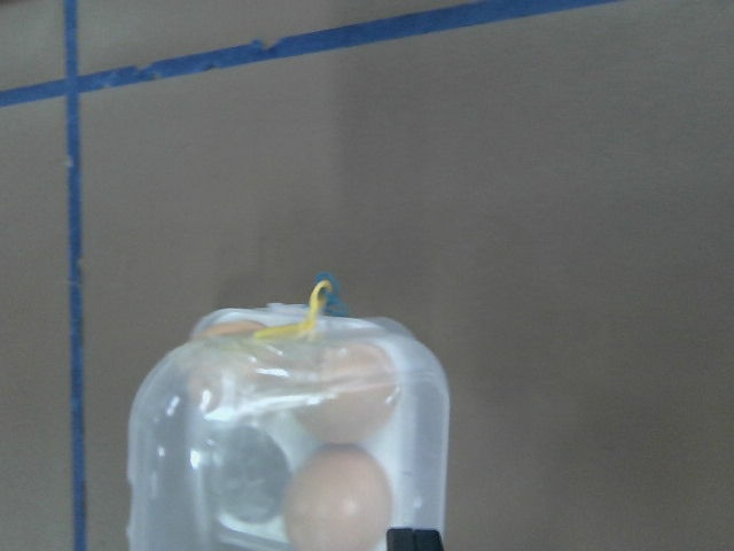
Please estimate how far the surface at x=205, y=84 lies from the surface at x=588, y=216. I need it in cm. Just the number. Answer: 20.4
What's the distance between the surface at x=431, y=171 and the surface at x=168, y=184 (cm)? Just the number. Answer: 14.8
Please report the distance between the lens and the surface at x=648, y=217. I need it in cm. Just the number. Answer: 21.3
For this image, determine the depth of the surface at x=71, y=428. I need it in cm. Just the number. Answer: 32.0
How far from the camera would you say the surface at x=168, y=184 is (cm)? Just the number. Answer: 29.2
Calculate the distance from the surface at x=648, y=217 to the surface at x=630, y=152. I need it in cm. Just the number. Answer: 2.8
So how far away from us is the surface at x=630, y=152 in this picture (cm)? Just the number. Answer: 21.4
